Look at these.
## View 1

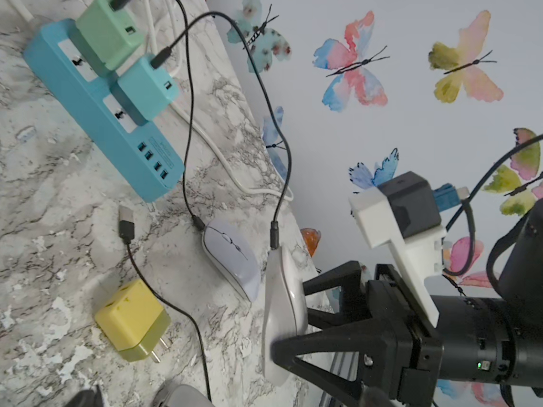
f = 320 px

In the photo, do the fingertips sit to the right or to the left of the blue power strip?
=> Right
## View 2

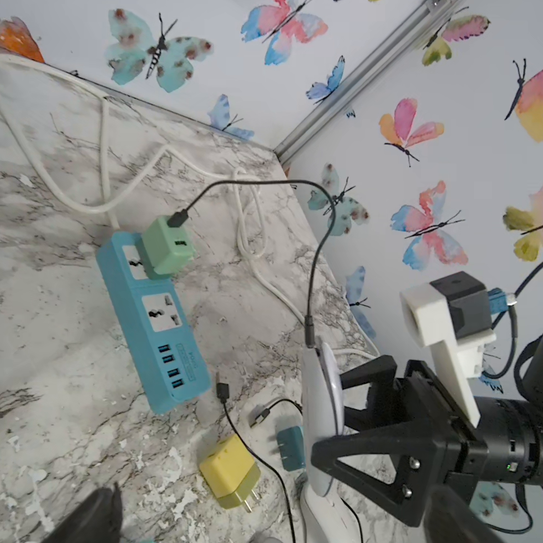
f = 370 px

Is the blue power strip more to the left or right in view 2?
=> Left
